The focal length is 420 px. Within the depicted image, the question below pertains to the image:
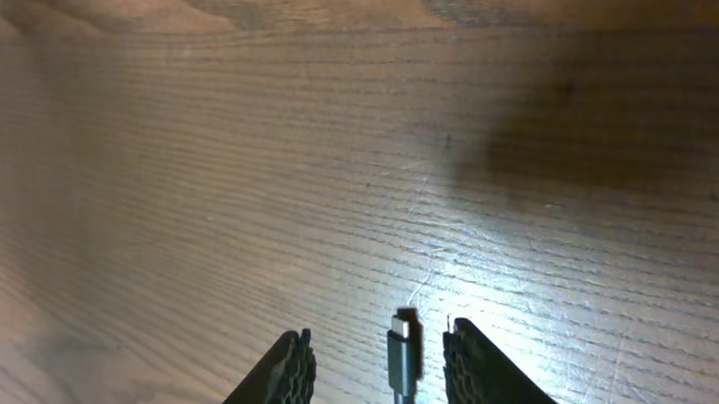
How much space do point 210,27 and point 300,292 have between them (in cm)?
11.7

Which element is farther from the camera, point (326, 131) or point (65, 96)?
point (65, 96)

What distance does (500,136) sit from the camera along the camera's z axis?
5.09 inches

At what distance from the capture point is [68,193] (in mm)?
242

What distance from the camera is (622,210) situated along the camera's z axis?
11.7cm

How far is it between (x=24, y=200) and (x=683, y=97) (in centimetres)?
33.9

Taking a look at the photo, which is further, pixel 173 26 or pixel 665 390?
pixel 173 26

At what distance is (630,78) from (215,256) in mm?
174

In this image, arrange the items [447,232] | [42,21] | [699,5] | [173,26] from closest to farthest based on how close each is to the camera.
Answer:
1. [699,5]
2. [447,232]
3. [173,26]
4. [42,21]

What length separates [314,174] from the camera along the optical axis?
0.163m

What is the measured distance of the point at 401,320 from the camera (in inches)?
6.09

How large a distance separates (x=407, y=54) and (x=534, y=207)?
0.064 metres

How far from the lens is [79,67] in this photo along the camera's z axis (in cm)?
21.8

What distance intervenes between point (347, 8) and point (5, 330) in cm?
35.0

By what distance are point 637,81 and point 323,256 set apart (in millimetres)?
119

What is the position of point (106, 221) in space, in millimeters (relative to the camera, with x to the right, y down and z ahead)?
(-140, 11, 229)

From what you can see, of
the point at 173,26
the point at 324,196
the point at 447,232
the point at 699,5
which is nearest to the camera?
the point at 699,5

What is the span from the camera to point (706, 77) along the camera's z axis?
0.343 feet

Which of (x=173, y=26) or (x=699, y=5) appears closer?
(x=699, y=5)

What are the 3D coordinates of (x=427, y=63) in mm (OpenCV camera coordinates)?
(22, -45, 136)

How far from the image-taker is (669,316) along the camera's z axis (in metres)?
0.116

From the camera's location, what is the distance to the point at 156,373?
0.763ft

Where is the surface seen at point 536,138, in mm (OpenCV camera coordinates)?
(53, -19, 125)
